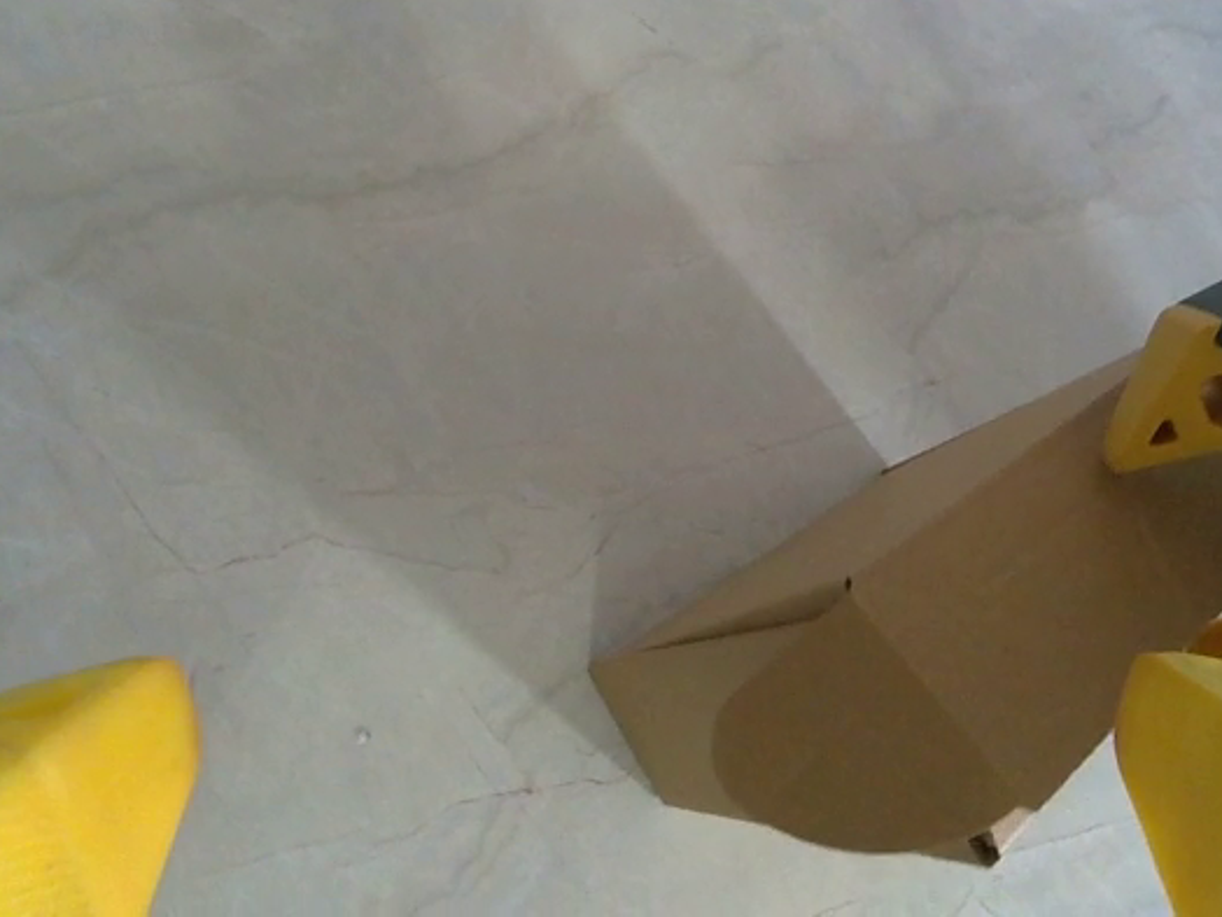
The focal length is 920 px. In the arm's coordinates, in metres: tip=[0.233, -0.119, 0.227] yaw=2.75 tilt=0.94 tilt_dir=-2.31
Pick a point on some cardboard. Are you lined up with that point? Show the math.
Cardboard: pixel (889, 684)
Spot straight below the gripper: (355, 740)
Offset right in the picture ~ 0.073 m
Offset up in the picture ~ 0.007 m
Picture right, in the arm's axes = (cos(yaw), sin(yaw)) = (cos(2.75), sin(2.75)) = (-0.924, 0.382)
Picture up, in the arm's axes = (-sin(yaw), cos(yaw)) = (-0.382, -0.924)
Move = offset right * picture right + offset up * picture up = 0.073 * (-0.924, 0.382) + 0.007 * (-0.382, -0.924) = (-0.070, 0.021) m
Target = tip + move = (0.233, -0.119) + (-0.070, 0.021) = (0.163, -0.098) m
Length of the move = sqrt((-0.070)**2 + 0.021**2) = 0.073 m
Lined up (within 0.02 m)? 0.073 >= 0.02, so no
